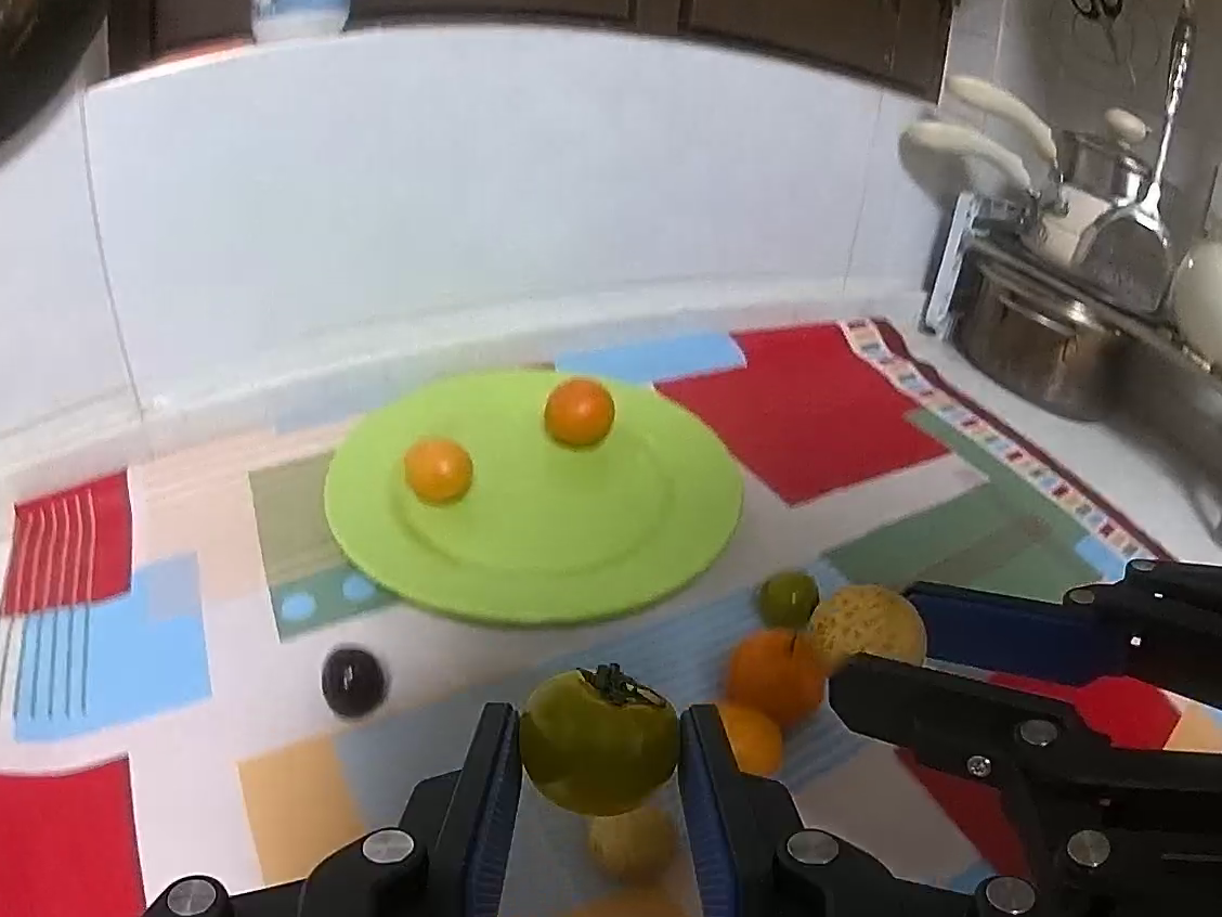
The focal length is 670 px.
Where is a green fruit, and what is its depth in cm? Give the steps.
Pixel: (597, 739)
Endpoints: (529, 696), (659, 785)
Size in the image = sqrt((659 - 529)^2 + (785 - 696)^2) = 158 px
Actual size: about 2.7 cm
Depth = focal length * actual size / size in the image = 670 * 2.7 / 158 = 11.4 cm
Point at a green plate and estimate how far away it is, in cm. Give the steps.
Pixel: (555, 534)
Endpoints: (324, 496), (741, 496)
Size in the image = 741 - 324 = 417 px
Actual size: about 21.3 cm
Depth = focal length * actual size / size in the image = 670 * 21.3 / 417 = 34.2 cm
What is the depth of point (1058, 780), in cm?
8.5
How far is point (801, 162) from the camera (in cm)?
45.0
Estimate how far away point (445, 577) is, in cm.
28.6
